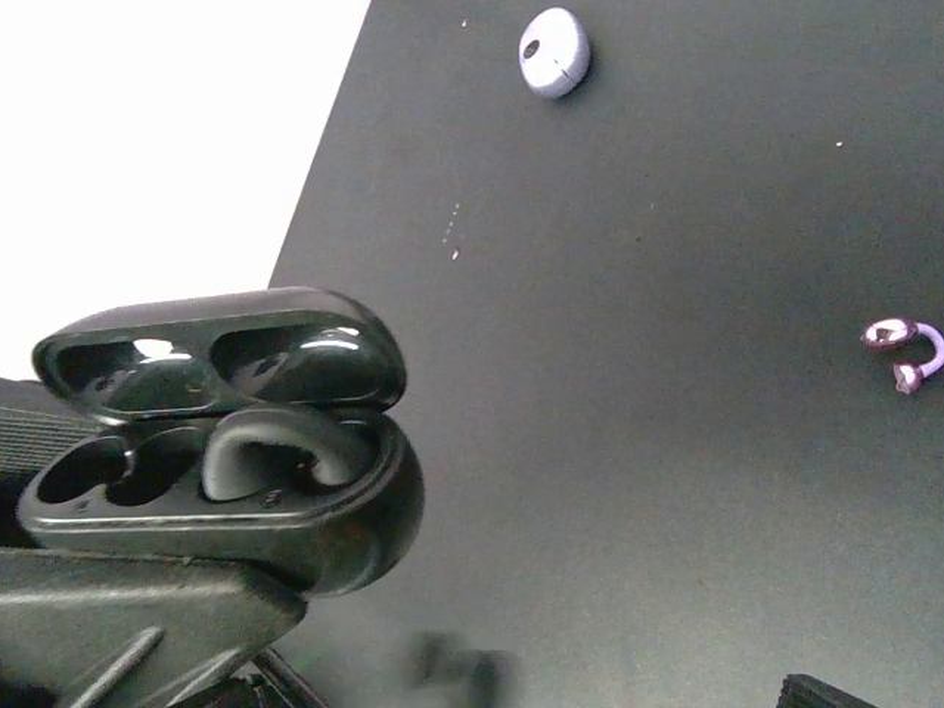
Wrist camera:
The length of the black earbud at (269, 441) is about 0.024 meters.
